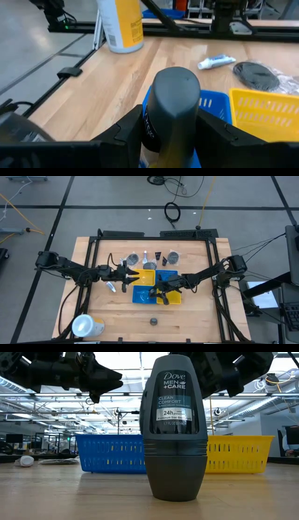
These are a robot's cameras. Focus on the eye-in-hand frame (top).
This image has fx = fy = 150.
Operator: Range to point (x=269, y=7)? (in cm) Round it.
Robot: ~288 cm
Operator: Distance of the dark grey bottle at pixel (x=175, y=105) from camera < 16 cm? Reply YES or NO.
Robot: YES
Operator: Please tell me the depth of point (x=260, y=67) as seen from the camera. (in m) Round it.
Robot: ~0.33 m
